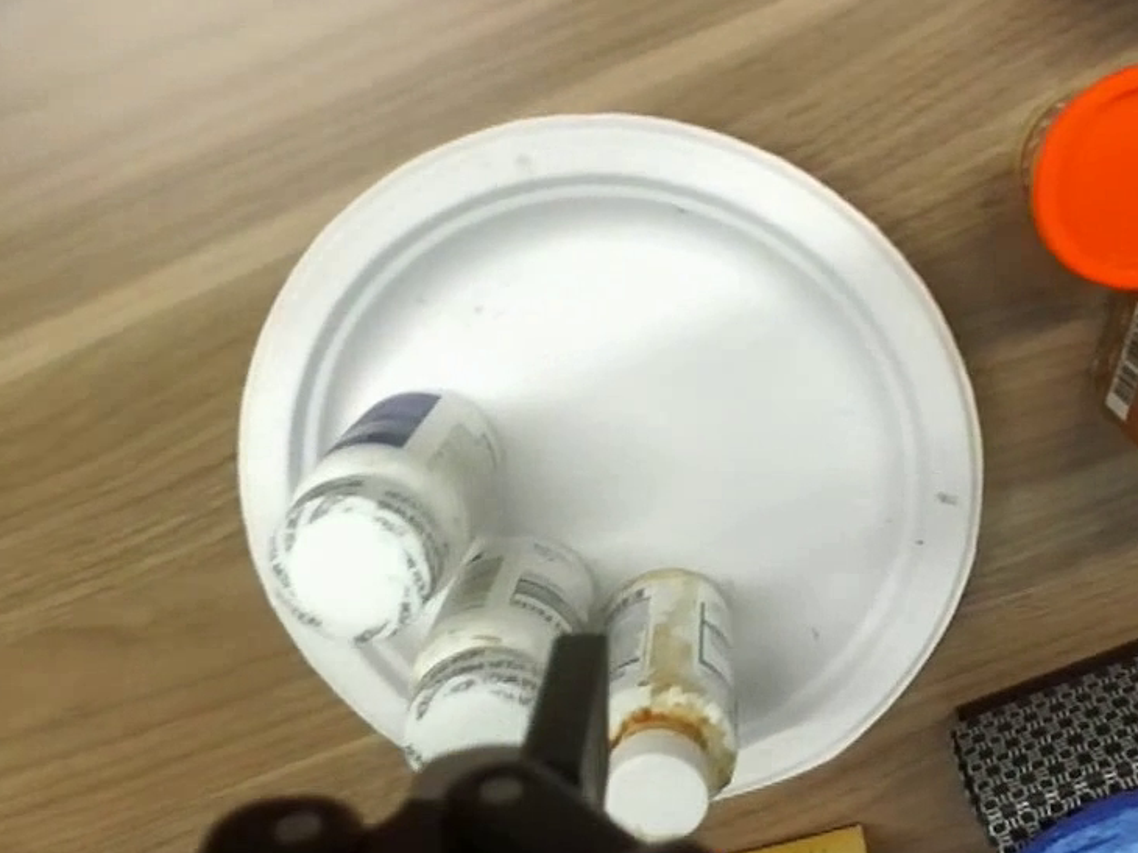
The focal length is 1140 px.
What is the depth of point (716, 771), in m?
0.302
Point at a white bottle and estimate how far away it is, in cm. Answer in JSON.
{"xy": [388, 513], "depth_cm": 27.3}
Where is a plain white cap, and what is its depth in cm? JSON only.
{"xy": [354, 568], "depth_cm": 27.5}
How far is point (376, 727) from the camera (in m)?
0.395
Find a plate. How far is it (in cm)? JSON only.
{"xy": [596, 272], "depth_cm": 32.9}
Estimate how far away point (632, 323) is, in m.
0.335
